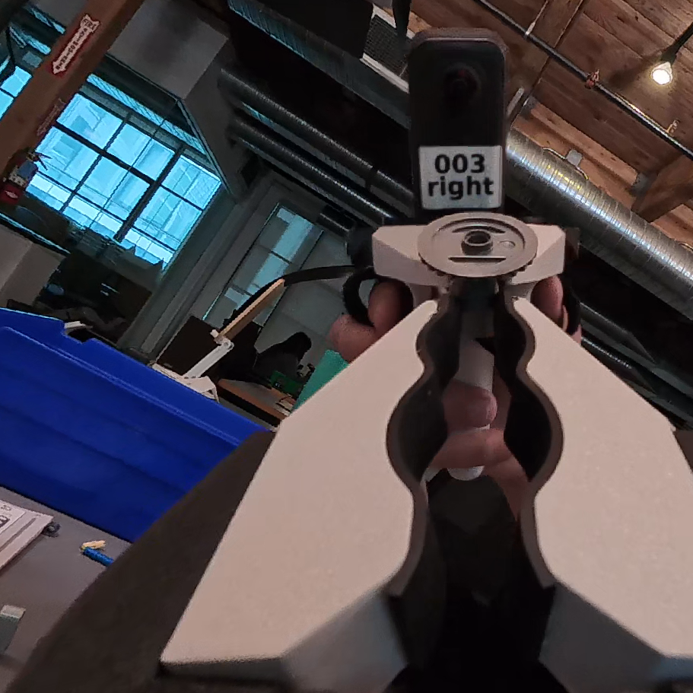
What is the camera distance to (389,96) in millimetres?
3827

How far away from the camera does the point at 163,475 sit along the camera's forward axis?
1.650 ft

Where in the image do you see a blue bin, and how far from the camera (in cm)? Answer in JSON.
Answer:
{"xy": [54, 430], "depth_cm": 49.9}

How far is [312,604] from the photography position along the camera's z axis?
0.07 m

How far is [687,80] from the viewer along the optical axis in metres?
3.27

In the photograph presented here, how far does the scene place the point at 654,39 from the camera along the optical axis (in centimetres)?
318.5

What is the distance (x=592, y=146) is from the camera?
4.30 m

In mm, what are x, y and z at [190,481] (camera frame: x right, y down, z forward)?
(-110, 106, 504)

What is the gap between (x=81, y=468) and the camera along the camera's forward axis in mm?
501

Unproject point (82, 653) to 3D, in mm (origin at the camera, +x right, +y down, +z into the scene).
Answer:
(-26, 33, 71)

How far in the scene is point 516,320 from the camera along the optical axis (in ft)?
0.39
